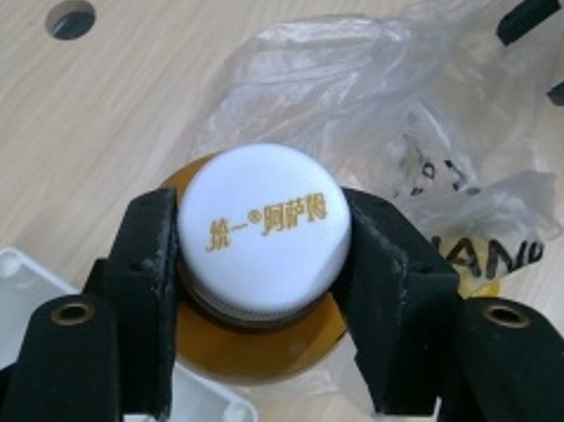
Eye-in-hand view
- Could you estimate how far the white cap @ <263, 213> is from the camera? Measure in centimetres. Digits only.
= 9
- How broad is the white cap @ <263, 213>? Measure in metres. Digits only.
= 0.03
